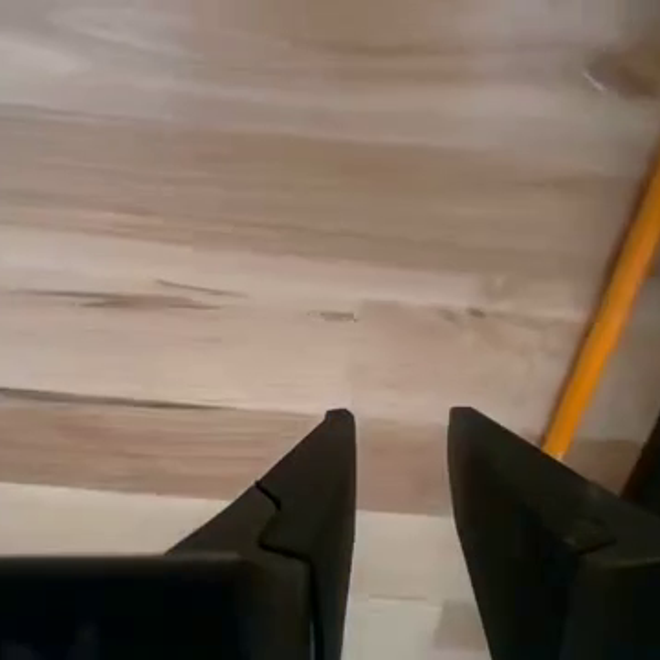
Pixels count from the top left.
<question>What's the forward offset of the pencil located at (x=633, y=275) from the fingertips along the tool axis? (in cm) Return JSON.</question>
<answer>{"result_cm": 5.9}</answer>
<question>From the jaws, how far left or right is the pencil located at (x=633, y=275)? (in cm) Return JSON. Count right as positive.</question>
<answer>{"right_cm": 6.5}</answer>
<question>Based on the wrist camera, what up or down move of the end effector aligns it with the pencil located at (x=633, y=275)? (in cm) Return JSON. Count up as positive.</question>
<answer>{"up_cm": 1.3}</answer>
